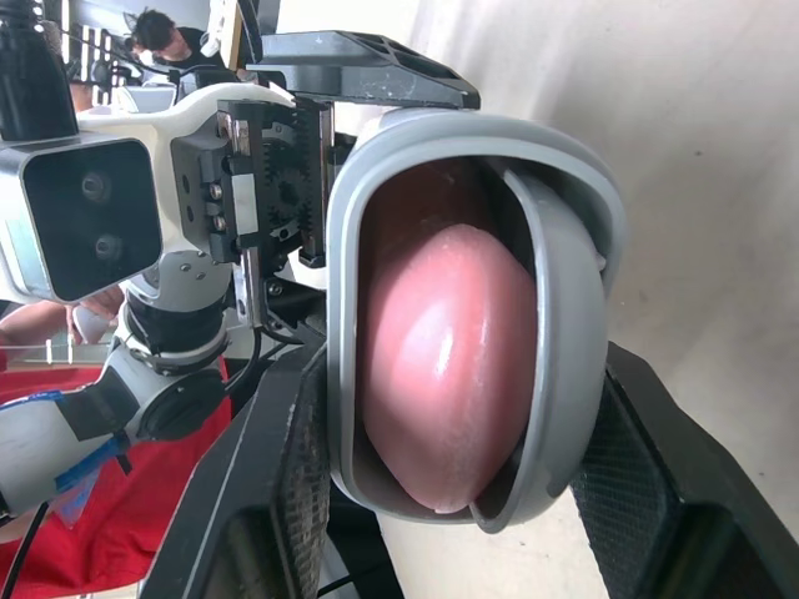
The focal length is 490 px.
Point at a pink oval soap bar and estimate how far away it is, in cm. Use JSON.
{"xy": [447, 356], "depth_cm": 6.1}
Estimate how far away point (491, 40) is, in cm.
18.5
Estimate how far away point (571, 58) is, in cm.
14.6
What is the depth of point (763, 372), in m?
0.093
